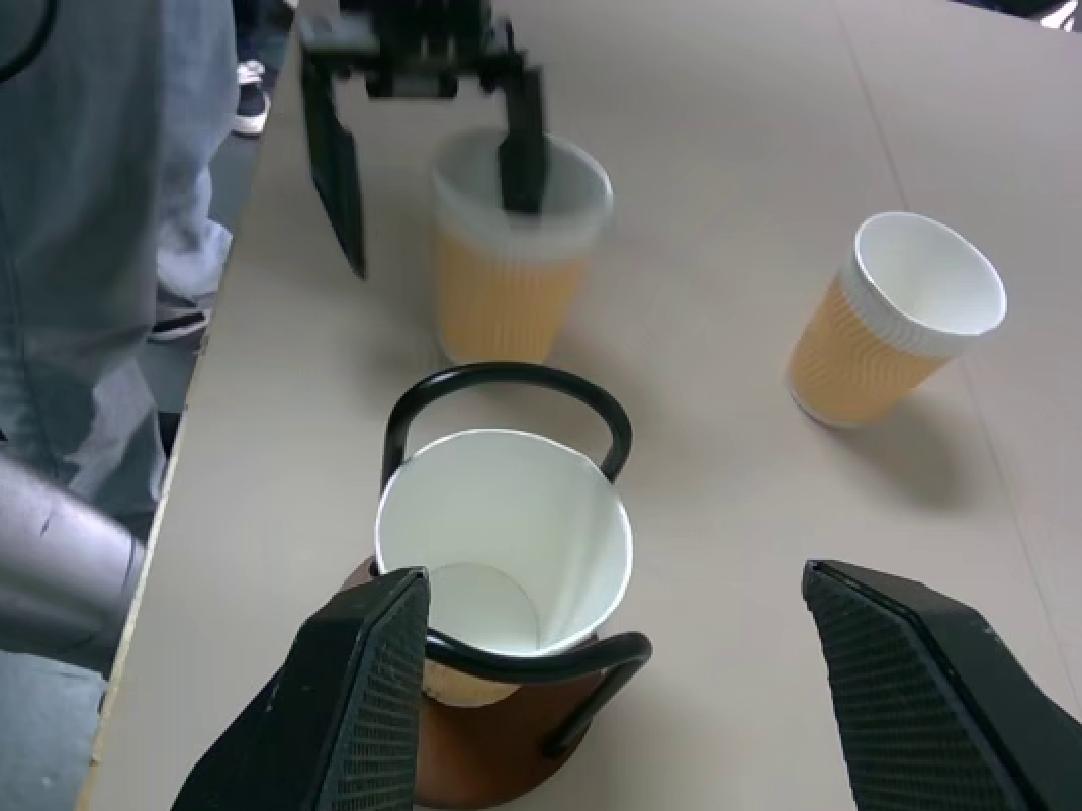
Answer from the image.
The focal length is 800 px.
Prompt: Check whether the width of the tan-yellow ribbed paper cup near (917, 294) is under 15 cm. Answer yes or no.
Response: Yes

